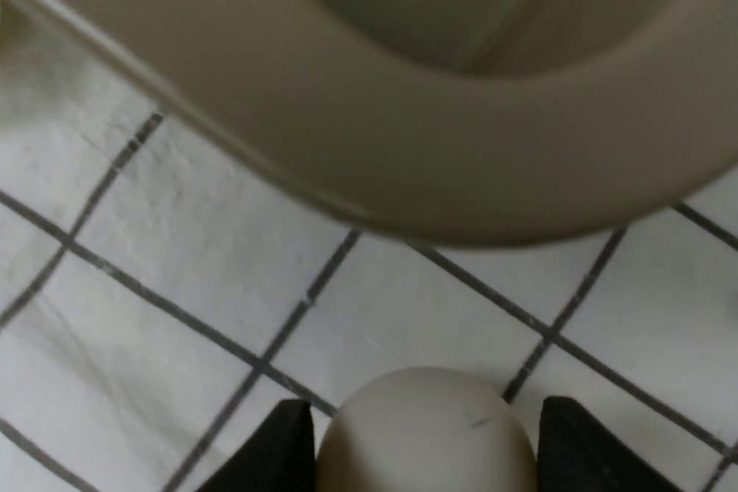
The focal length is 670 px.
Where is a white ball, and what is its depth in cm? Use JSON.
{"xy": [425, 465], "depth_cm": 9.7}
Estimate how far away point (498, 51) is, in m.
0.134
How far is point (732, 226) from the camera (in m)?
0.141
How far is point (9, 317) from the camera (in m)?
0.136
